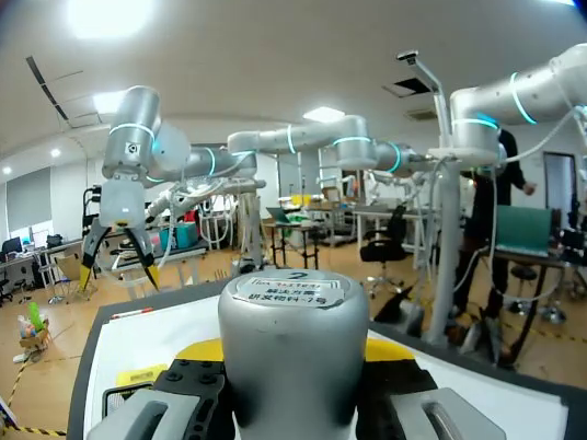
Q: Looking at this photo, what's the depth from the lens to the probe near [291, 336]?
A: 5.6 cm.
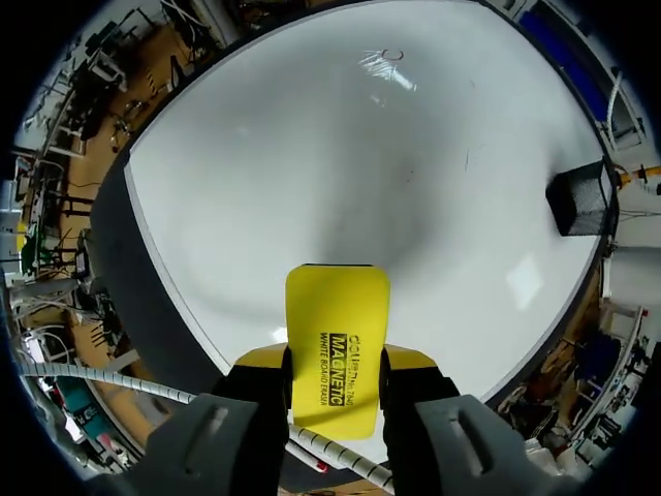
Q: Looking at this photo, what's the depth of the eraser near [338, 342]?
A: 9.1 cm.
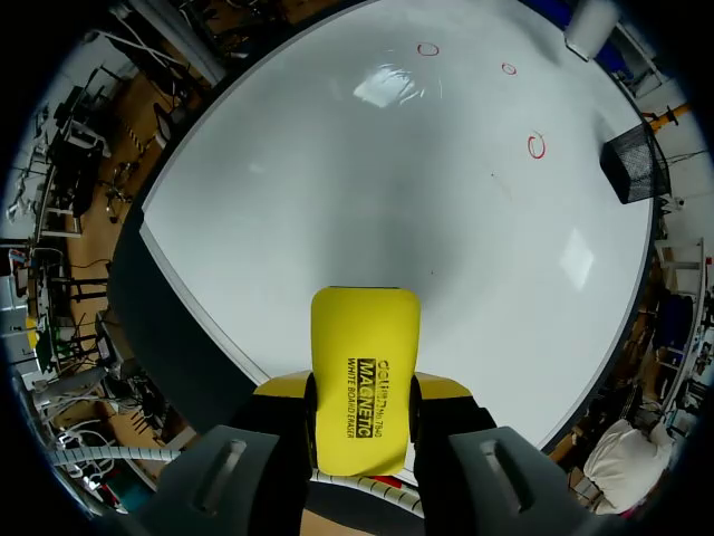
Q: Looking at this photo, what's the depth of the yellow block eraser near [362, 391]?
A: 8.9 cm.
